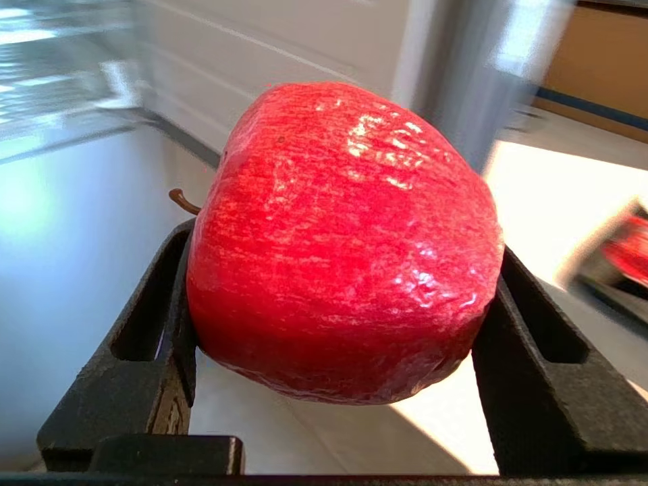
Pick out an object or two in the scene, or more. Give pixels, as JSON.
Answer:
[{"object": "glossy red apple", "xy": [343, 203]}]

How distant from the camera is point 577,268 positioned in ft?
1.340

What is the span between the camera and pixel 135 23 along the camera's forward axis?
1.950 ft

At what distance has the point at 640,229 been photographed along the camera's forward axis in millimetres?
446

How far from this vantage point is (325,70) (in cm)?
39.6

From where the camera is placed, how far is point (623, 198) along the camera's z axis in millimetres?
492

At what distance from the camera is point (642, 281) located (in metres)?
0.388

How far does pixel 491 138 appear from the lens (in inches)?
15.49

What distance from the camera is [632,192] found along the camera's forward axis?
0.502 metres
